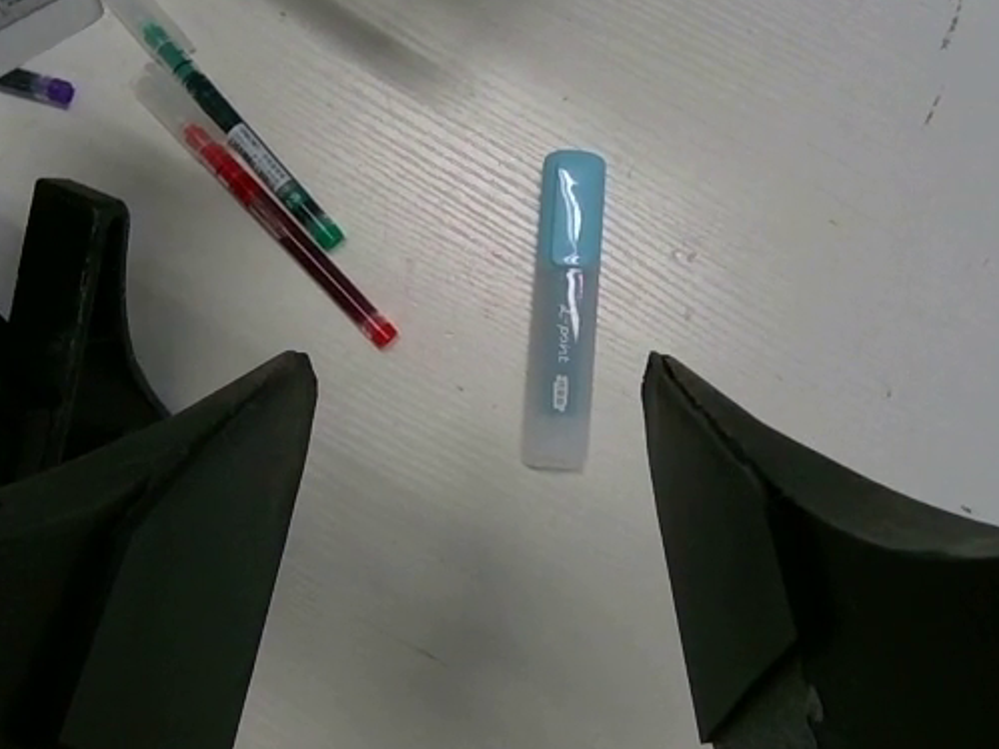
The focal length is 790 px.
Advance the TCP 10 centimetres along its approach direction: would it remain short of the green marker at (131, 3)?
Yes.
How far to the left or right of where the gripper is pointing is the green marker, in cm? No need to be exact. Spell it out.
Left fifteen centimetres.
